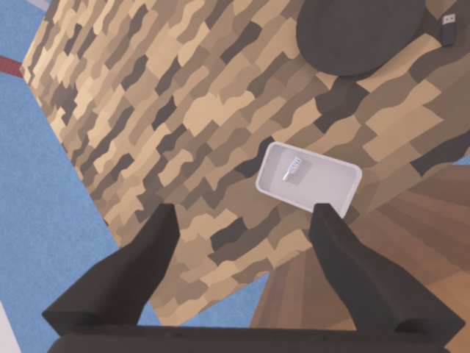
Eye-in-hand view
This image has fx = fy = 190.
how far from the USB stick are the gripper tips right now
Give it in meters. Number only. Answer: 0.43
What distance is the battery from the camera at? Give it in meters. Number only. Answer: 0.37
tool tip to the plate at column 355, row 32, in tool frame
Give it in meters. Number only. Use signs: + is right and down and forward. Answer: [0.19, -0.13, 0.34]
